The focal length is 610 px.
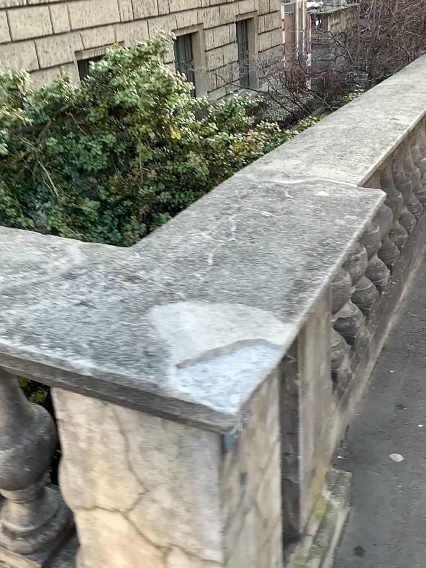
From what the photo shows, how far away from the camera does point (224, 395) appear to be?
85 centimetres

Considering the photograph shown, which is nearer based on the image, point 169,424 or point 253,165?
point 169,424

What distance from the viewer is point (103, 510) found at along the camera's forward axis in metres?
1.25

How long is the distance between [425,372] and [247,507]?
1651 mm

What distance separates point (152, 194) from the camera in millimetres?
2811

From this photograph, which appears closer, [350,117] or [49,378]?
[49,378]

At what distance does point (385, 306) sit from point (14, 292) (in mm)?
2044

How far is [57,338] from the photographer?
3.12 feet

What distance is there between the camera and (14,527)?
5.28ft

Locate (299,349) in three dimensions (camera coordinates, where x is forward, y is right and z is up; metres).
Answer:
(1.50, 0.21, -0.16)

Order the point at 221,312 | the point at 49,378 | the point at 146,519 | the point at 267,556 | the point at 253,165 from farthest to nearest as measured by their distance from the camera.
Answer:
the point at 253,165 > the point at 267,556 > the point at 146,519 > the point at 49,378 > the point at 221,312

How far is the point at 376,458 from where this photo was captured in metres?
2.21

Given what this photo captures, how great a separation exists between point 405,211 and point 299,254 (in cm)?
258

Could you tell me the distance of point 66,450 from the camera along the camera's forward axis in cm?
123

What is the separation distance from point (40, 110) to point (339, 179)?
168cm

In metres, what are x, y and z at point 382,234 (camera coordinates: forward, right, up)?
(3.01, 0.83, 0.24)

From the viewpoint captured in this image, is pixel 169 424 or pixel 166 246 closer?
pixel 169 424

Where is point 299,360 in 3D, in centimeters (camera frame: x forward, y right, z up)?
(153, 21, -19)

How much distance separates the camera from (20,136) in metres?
2.68

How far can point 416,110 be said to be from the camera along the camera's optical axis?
2.38 m

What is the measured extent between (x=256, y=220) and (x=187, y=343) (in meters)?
0.50

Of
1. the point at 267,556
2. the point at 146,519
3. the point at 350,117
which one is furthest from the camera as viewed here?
the point at 350,117

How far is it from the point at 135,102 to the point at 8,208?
74 cm
